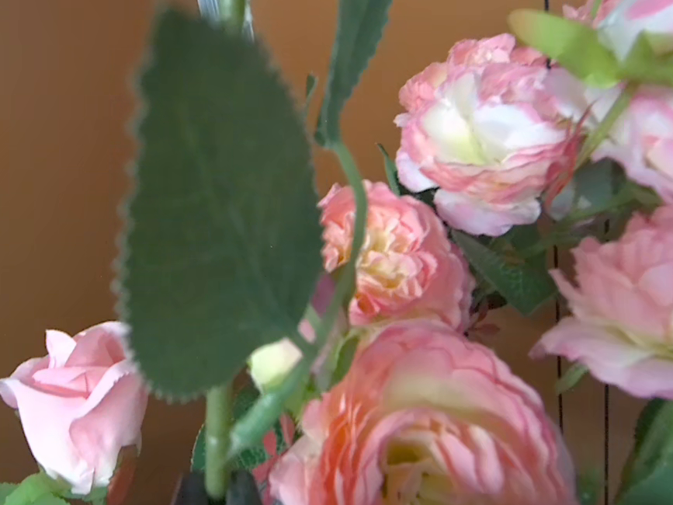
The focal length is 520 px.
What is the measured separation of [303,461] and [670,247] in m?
0.100

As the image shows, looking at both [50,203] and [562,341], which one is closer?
[562,341]

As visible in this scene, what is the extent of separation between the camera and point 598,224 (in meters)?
0.212

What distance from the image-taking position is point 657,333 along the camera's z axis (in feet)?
0.465

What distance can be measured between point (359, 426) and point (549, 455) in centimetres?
4.3

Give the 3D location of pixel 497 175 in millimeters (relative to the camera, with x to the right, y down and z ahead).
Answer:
(54, -27, 204)

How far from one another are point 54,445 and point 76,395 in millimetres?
18

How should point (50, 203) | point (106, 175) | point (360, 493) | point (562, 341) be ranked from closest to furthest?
point (360, 493) → point (562, 341) → point (50, 203) → point (106, 175)

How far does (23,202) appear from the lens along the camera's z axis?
467 millimetres

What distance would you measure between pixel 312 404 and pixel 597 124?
10.8cm

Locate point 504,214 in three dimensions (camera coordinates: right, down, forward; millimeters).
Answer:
(57, -14, 207)

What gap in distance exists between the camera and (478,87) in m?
0.212

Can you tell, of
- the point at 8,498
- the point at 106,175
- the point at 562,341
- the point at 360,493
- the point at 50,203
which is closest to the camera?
the point at 360,493

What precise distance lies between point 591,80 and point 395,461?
0.333ft

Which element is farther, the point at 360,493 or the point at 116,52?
the point at 116,52

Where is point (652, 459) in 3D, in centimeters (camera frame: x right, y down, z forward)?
(8.1, 5.0, 17.0)

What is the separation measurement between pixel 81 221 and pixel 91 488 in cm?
40.1

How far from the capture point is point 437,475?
5.25 inches

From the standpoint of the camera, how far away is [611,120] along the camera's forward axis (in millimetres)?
161

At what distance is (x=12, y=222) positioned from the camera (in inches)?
18.18

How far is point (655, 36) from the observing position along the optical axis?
5.22 inches

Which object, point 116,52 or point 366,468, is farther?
point 116,52

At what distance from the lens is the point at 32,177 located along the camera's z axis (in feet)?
1.539
